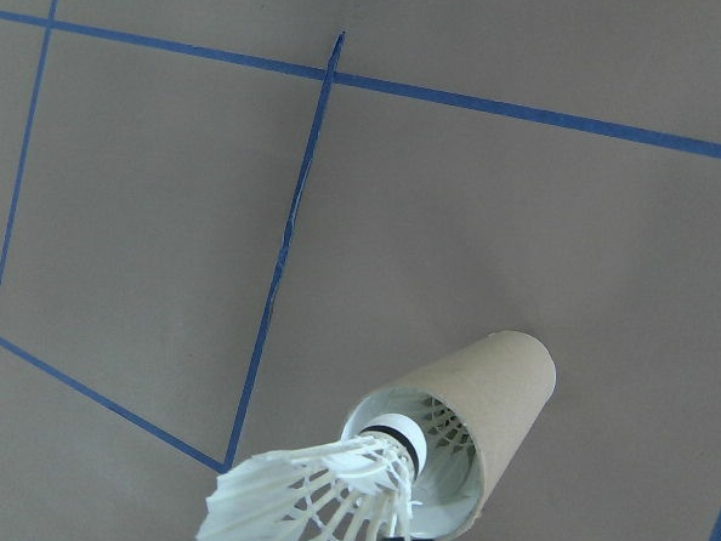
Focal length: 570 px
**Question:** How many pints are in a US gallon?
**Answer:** 8 pints

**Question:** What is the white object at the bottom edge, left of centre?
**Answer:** A shuttlecock

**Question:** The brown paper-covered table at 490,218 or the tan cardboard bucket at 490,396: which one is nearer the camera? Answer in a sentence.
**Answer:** The nearer to the camera, of the brown paper-covered table at 490,218 and the tan cardboard bucket at 490,396, is the tan cardboard bucket.

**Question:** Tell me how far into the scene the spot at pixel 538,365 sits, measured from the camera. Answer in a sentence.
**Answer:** Measured from the camera, the spot at pixel 538,365 is 39.0 cm away.

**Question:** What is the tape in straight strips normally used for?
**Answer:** Marking or masking surfaces

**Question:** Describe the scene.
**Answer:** A flat grey-brown surface is crossed by thin blue lines. Near the bottom, an open tan cylinder lies on its side with a white shuttlecock at its mouth. The rest of the surface is mostly empty.

